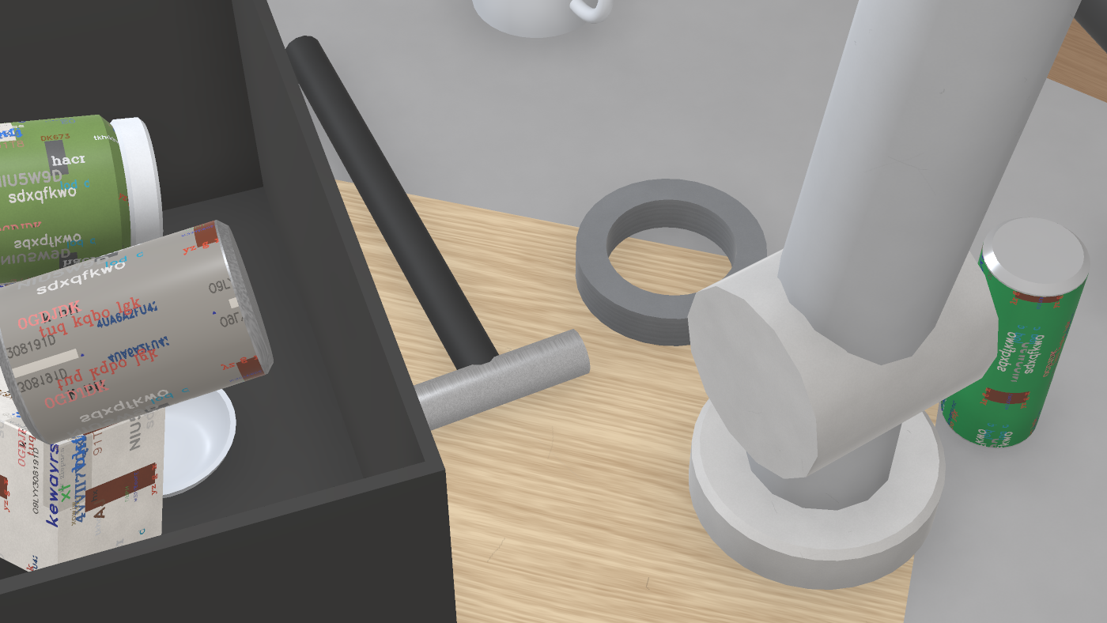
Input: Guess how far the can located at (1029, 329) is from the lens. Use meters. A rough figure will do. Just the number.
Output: 0.89
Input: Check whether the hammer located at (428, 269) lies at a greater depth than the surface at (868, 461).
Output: yes
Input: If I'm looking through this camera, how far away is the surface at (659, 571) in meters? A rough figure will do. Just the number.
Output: 0.92
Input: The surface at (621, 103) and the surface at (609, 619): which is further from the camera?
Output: surface at (621, 103)
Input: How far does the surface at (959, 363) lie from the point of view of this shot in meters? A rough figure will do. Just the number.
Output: 0.84
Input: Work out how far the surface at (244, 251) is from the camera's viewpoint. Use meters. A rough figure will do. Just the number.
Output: 1.06
